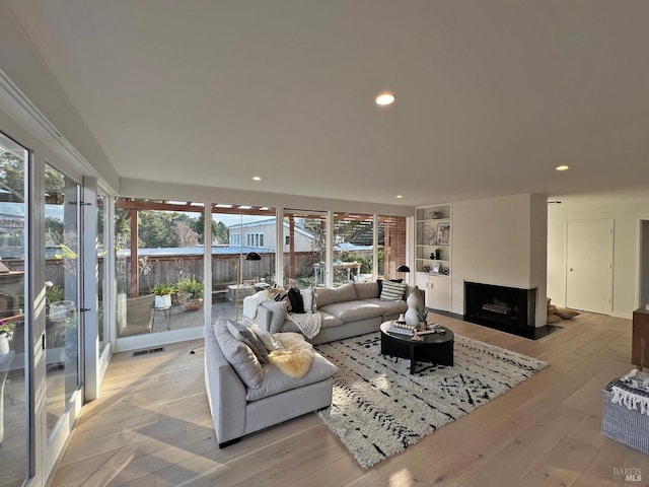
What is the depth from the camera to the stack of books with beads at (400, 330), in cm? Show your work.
Opposite edges: (387, 328), (414, 332)
Real span across the view ≈ 34.3 cm
Span in pixels = √((414 − 387)² + (332 − 328)²) = 27 px
Focal length ≈ 280 px
Distance = focal length × real span / span in pixels = 280 × 34.3 / 27 = 355.7 cm
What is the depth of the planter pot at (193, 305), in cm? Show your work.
Opposite edges: (183, 305), (202, 303)
Real span across the view ≈ 34.0 cm
Span in pixels = √((202 − 183)² + (305 − 303)²) = 19 px
Distance = focal length × real span / span in pixels = 280 × 34.0 / 19 = 501.1 cm
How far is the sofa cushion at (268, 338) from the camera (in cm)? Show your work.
Opposite edges: (249, 322), (278, 350)
Real span across the view ≈ 41.5 cm
Span in pixels = √((278 − 249)² + (350 − 322)²) = 40 px
Distance = focal length × real span / span in pixels = 280 × 41.5 / 40 = 290.5 cm
